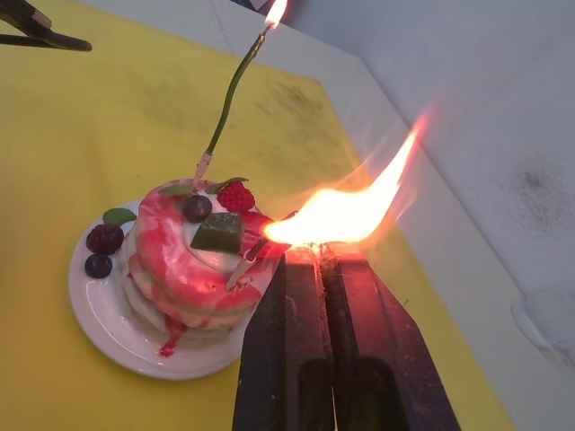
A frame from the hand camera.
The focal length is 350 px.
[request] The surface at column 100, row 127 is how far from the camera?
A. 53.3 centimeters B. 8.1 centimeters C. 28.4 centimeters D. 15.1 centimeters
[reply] C.
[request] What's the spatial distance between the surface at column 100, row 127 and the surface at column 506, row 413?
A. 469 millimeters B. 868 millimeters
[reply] A.
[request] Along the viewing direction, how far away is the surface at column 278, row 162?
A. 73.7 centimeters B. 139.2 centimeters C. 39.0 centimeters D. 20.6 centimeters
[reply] C.
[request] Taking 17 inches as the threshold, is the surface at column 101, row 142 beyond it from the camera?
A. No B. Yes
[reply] A.
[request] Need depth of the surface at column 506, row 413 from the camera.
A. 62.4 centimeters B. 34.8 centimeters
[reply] B.
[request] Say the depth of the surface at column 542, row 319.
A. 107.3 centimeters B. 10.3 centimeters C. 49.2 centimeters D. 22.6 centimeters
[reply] C.
